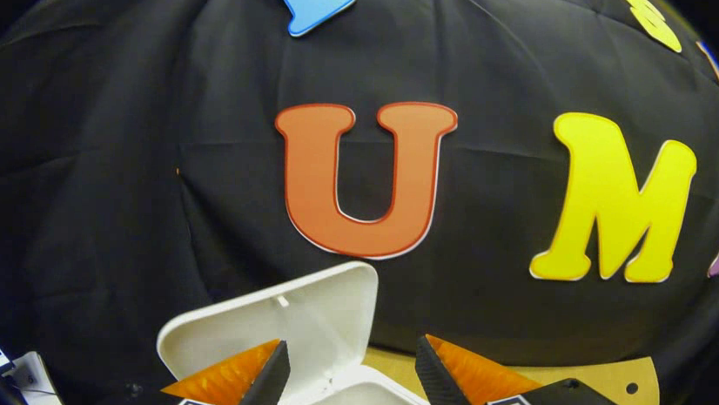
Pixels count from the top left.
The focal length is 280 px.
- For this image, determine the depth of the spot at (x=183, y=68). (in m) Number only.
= 0.501
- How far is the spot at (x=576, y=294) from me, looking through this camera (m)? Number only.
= 0.325
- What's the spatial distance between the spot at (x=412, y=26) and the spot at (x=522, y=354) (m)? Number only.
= 0.685
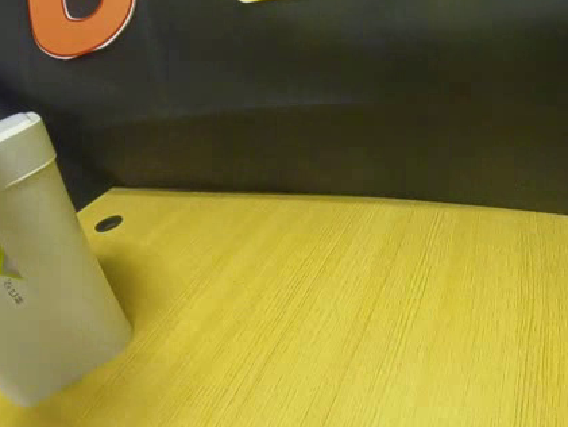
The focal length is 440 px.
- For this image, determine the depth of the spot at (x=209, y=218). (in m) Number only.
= 0.650
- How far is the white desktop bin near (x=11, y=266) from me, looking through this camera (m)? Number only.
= 0.328
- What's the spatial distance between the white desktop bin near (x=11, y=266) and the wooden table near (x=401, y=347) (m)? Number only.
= 0.360
